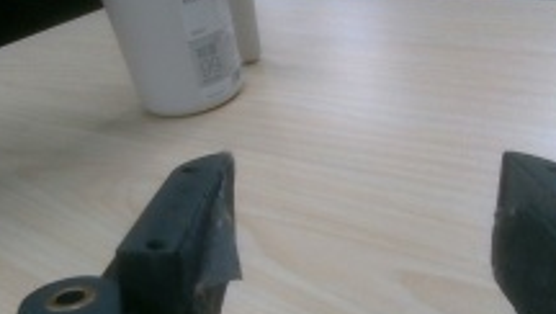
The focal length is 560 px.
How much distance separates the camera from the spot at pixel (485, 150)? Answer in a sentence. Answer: The camera sees the spot at pixel (485, 150) at a depth of 264 mm.
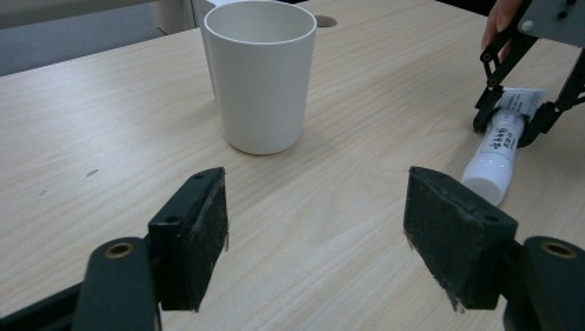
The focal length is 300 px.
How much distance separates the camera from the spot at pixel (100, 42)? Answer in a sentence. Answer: The camera sees the spot at pixel (100, 42) at a depth of 1756 mm.
